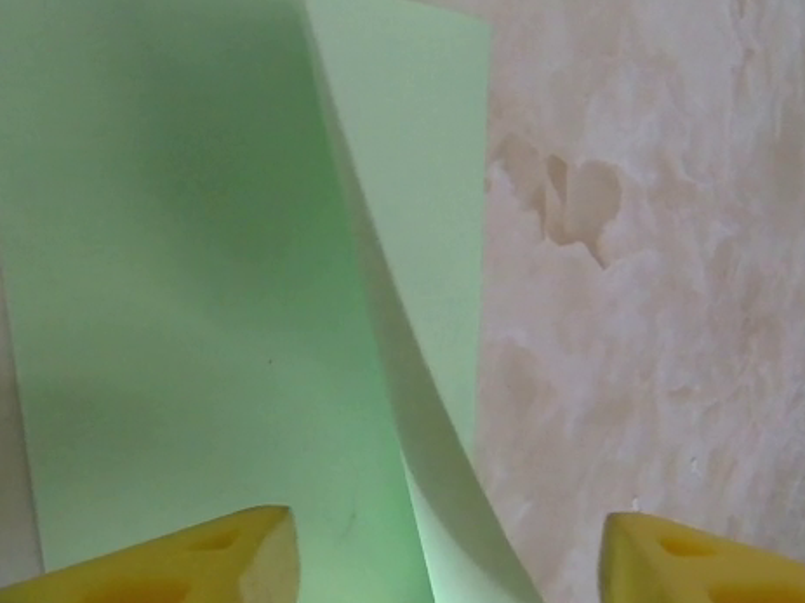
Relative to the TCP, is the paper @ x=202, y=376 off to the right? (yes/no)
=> No.
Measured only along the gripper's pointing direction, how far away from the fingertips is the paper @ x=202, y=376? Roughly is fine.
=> 3 cm.
